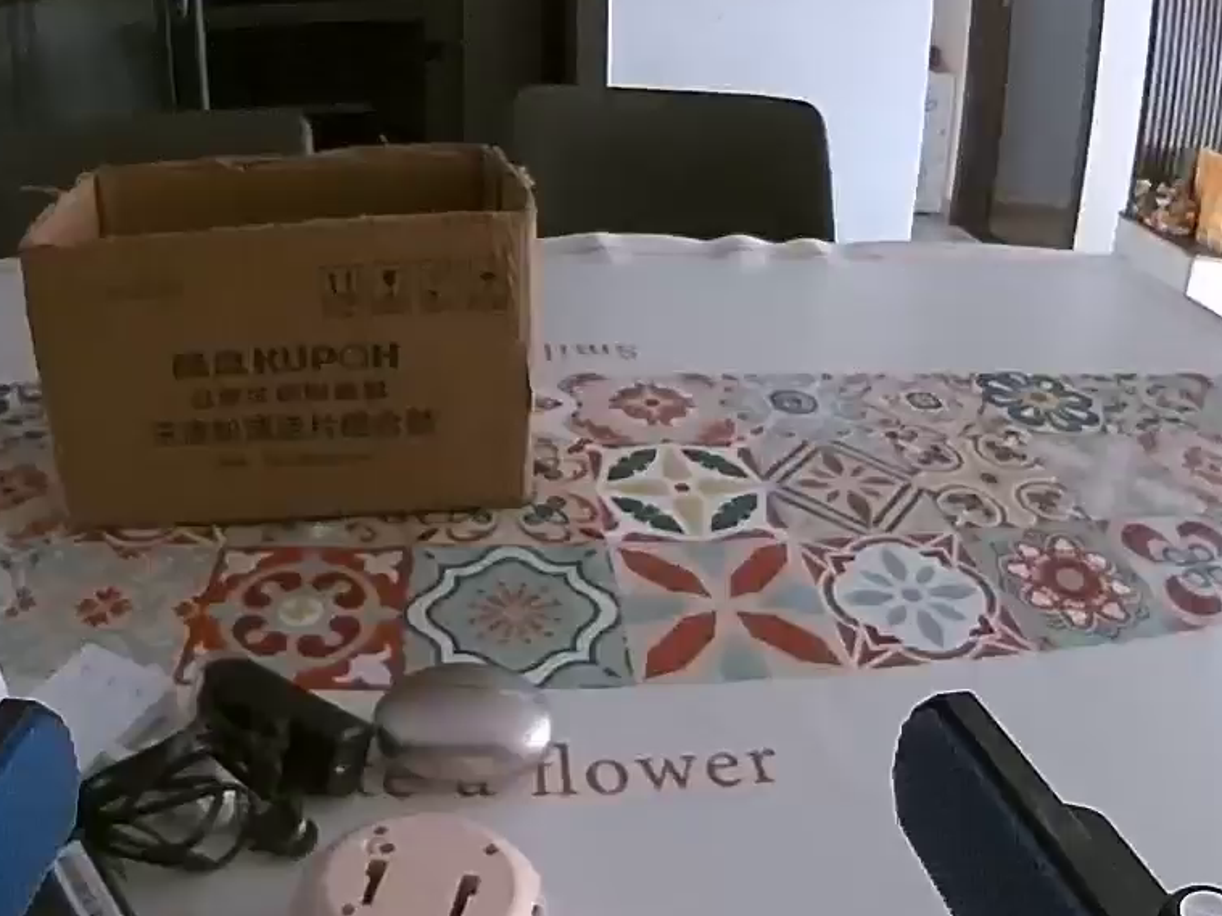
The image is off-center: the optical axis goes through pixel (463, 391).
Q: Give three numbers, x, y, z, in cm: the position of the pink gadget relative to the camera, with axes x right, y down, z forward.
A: (-1.7, 13.2, 24.5)
